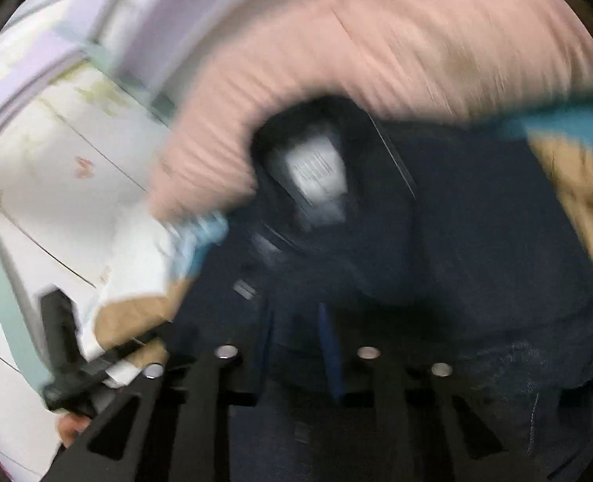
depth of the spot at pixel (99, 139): 60.3 cm.
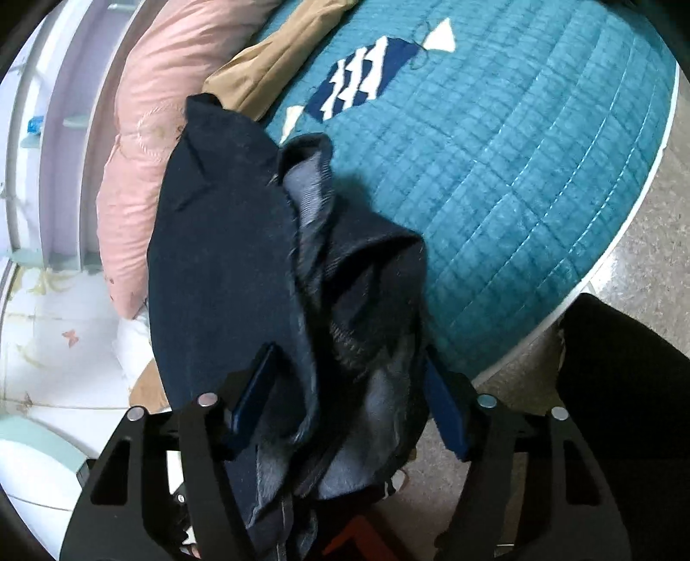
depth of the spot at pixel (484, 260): 9.4 cm.
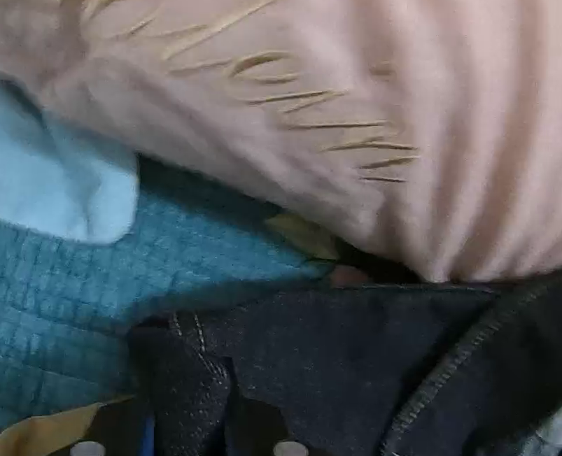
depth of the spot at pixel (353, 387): 12.9 cm.
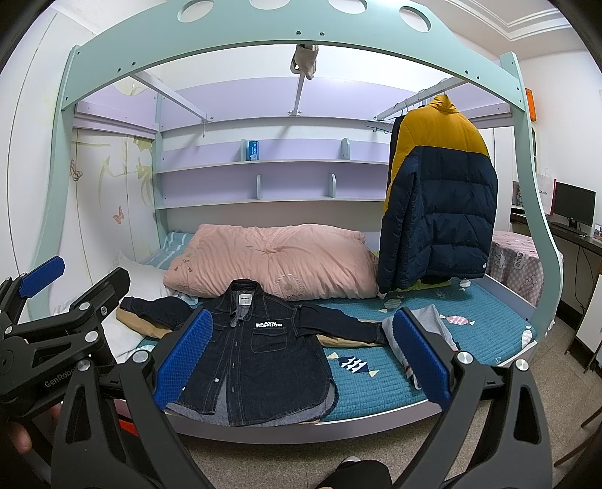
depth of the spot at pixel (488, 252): 77.0 cm.
